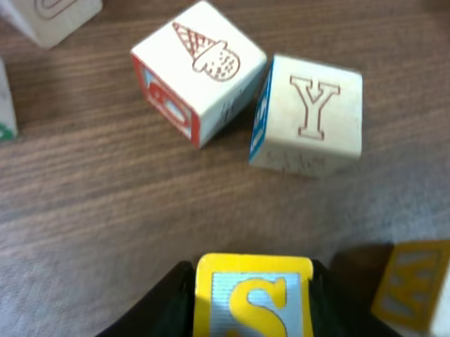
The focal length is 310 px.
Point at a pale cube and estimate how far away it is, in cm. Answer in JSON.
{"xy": [200, 62], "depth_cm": 9.5}
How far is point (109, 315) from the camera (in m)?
0.10
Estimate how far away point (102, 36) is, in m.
0.13
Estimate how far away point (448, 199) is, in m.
0.13
